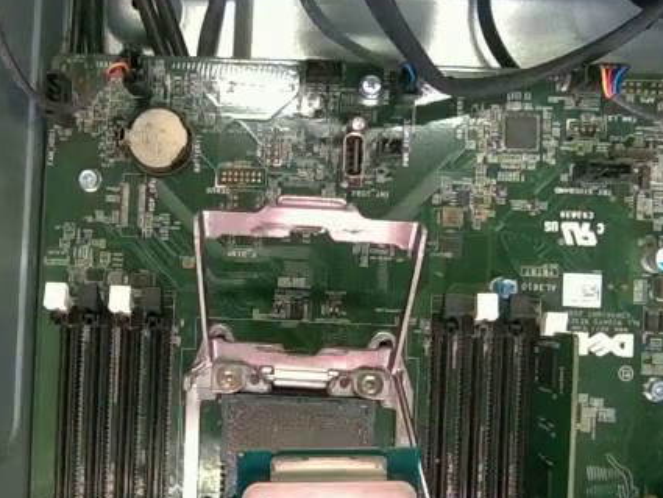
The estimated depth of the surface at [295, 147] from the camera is 21.5 centimeters.
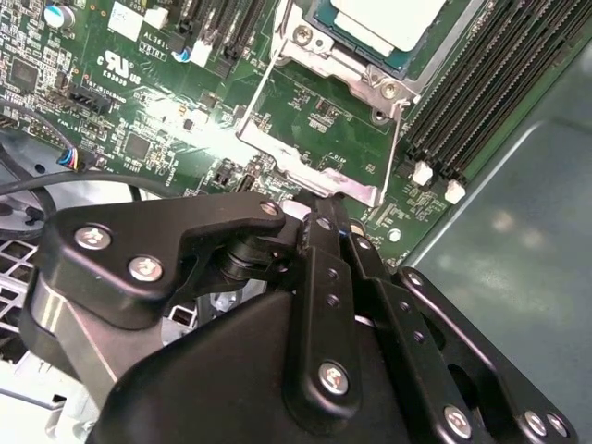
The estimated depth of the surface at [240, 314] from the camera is 7.7 centimeters.
